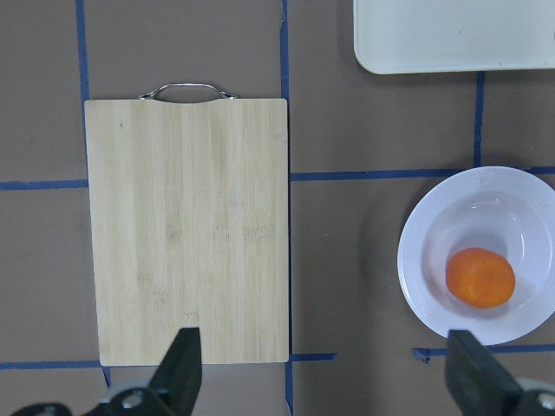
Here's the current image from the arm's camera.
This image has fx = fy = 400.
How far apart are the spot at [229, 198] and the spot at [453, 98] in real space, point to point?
302 mm.

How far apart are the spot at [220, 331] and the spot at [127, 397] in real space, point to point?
424 mm.

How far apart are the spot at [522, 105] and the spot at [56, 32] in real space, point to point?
571 mm.

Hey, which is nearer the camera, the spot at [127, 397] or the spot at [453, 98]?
The spot at [127, 397].

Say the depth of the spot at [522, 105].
499 mm.

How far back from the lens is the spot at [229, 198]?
493 mm.

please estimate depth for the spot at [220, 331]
510 mm.

